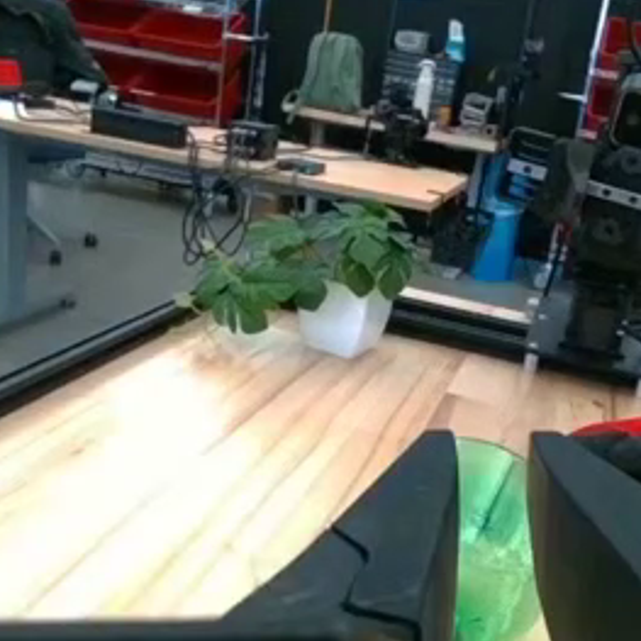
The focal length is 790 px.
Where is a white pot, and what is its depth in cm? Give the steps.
Location: (344, 318)
Endpoints: (298, 310), (383, 331)
Apparent size = sqrt((383 - 298)^2 + (331 - 310)^2) = 88 px
Real size: about 7.8 cm
Distance = focal length * real size / apparent size = 790 * 7.8 / 88 = 70.0 cm
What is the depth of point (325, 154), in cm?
257.2
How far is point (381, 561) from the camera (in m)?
0.069
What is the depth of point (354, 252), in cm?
64.4
